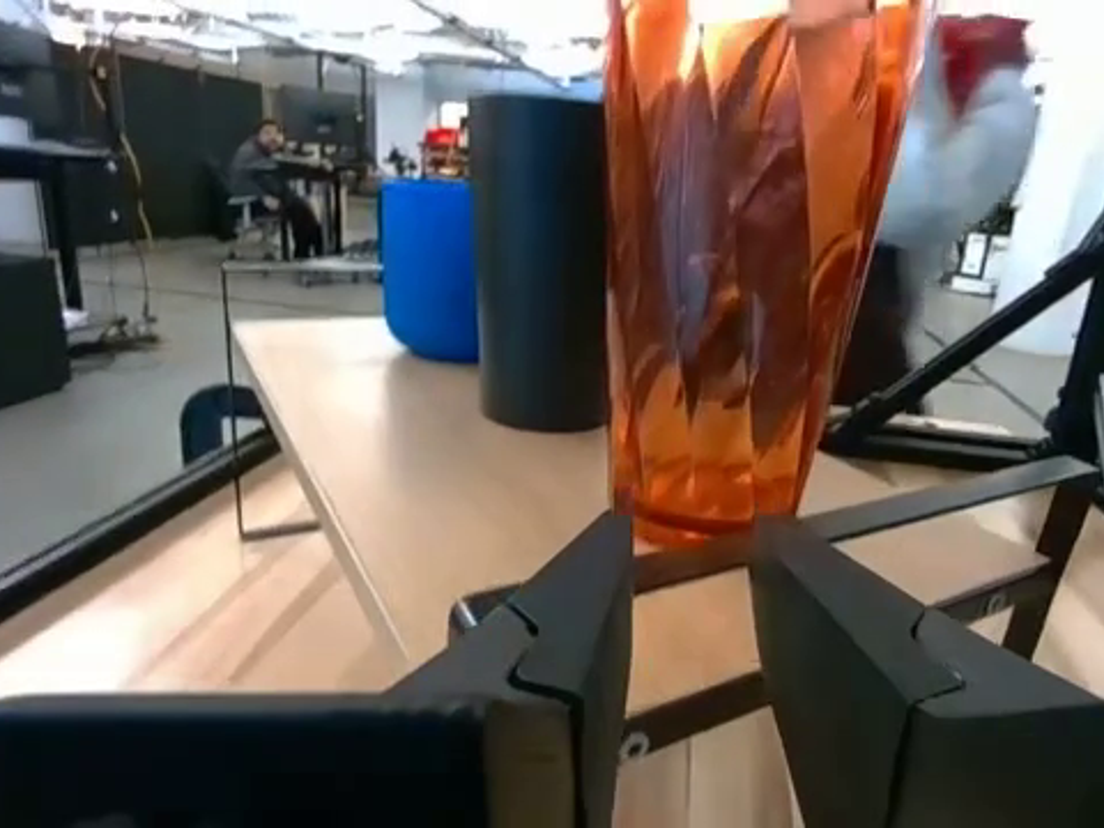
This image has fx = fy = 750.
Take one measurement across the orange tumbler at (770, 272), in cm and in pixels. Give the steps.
Actual span ≈ 6.9 cm
Edges: (608, 272), (863, 272)
Span in the image = 863 - 608 = 255 px
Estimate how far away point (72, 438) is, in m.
2.862
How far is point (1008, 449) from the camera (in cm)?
76.6
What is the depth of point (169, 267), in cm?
483.8
